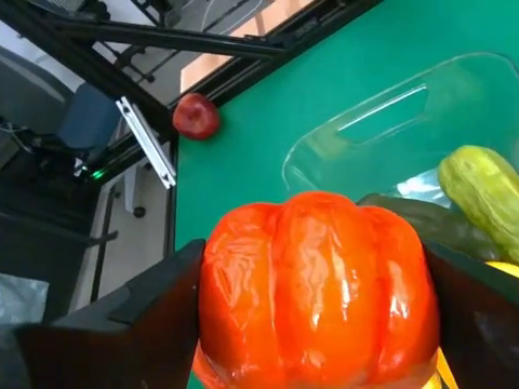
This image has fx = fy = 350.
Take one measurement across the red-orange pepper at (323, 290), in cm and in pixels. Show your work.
True size ~ 5.9 cm
Edges: (201, 290), (434, 290)
Size in pixels = 434 - 201 = 233 px
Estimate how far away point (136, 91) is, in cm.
53.3
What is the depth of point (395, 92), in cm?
25.6
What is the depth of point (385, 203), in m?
0.288
